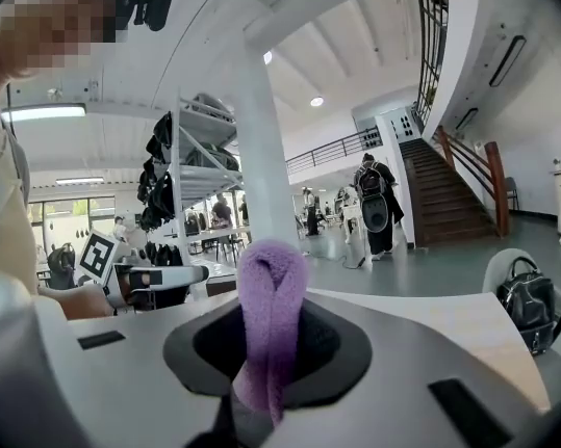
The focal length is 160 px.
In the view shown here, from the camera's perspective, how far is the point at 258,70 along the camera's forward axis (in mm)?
968

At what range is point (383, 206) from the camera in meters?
1.784

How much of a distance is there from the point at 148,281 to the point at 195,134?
1.341m

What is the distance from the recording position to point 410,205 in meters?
1.916

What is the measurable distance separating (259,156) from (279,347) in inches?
39.06

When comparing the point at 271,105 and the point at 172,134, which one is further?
the point at 271,105

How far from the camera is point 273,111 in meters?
1.051

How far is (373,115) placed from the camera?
435.6 cm

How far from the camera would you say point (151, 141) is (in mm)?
847

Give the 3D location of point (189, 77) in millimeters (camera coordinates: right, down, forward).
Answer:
(-1076, -1756, 1266)

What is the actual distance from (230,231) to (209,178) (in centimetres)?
46.1

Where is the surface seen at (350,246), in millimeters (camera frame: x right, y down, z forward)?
(1295, 433, 2808)

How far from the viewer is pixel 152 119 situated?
153.0 centimetres

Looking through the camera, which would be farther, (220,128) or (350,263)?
(350,263)

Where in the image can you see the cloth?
(272, 296)

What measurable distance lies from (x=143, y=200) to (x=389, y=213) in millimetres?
3283

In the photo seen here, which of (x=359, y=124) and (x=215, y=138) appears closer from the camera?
(x=215, y=138)

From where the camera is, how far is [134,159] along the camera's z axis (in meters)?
2.544
